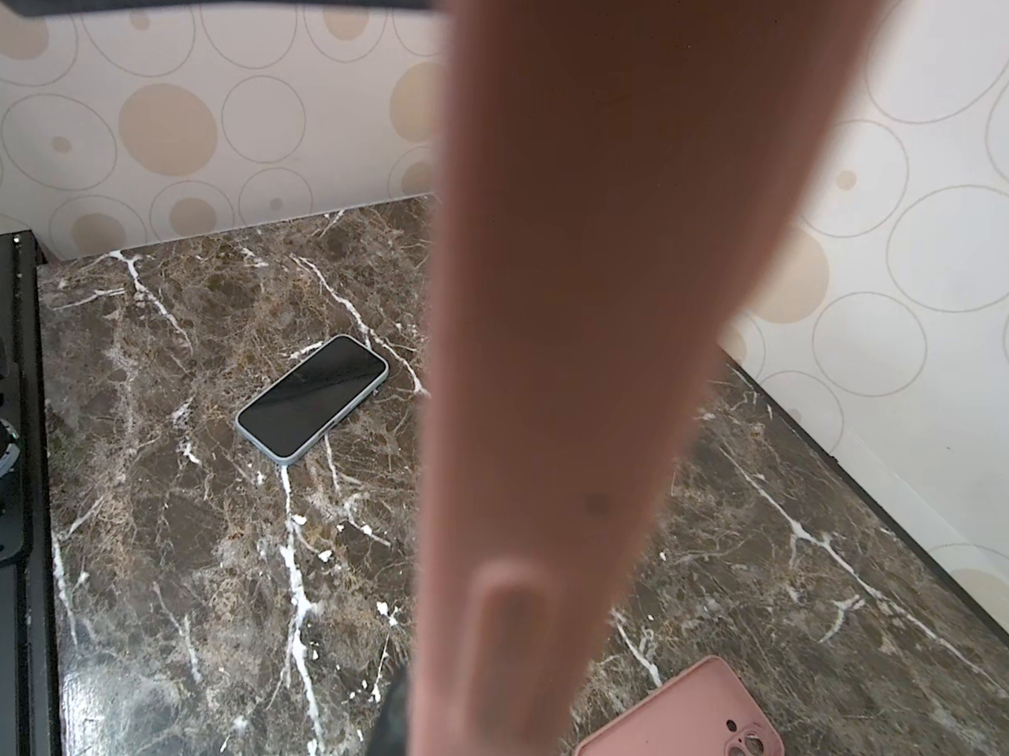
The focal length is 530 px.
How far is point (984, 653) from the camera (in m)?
0.46
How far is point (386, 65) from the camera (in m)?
0.70
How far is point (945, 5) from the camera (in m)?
0.43
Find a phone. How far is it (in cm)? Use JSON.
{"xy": [300, 407], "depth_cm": 52.0}
